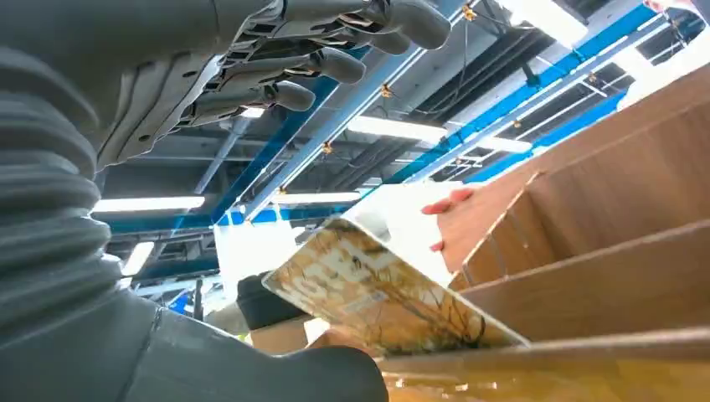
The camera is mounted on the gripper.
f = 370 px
Q: How far from the camera would you say the spot at column 299, row 322 is in meters? Answer in JSON.
A: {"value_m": 0.761}
Q: Tell me how far into the scene the spot at column 285, row 343 sits, measured from the camera. (in meters) Answer in JSON.
A: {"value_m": 0.740}
Q: Q: distance between the spot at column 299, row 322 and the spot at column 285, row 343 in meters? Answer in JSON.
A: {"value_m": 0.050}
